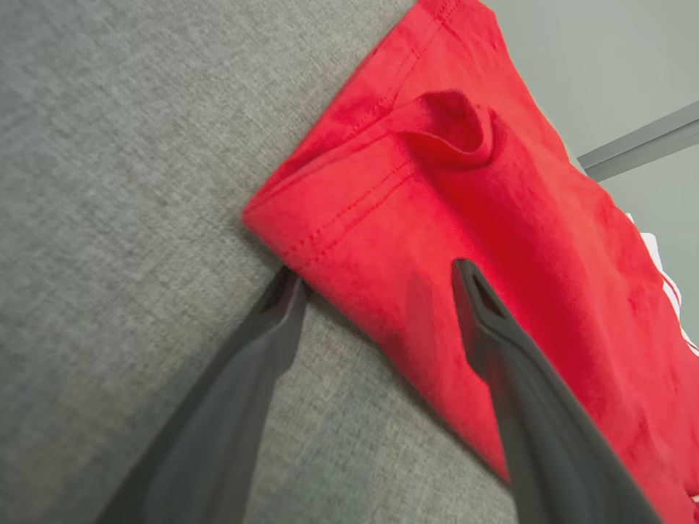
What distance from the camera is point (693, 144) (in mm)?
484

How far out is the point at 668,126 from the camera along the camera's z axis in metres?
0.482

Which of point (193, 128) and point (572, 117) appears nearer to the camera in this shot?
point (193, 128)

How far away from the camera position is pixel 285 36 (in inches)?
4.41

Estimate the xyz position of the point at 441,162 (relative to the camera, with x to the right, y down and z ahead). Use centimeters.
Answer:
(3.3, -3.5, 12.4)

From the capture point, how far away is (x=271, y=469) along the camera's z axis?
7.9cm

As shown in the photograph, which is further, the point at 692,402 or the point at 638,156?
the point at 638,156

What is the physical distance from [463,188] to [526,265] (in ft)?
0.126

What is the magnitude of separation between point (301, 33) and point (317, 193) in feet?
0.201

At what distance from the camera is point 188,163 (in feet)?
0.276

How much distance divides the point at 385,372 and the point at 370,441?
0.018 metres

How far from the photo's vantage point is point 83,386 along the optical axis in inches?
2.55

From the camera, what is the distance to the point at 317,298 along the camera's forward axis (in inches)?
3.77

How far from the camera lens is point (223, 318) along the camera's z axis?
80 mm

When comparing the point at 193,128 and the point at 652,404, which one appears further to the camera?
the point at 652,404

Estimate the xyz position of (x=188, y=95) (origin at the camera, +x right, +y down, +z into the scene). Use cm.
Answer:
(-4.0, -4.1, 8.8)

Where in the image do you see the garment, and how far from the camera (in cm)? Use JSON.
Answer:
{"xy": [486, 219], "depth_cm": 12.9}
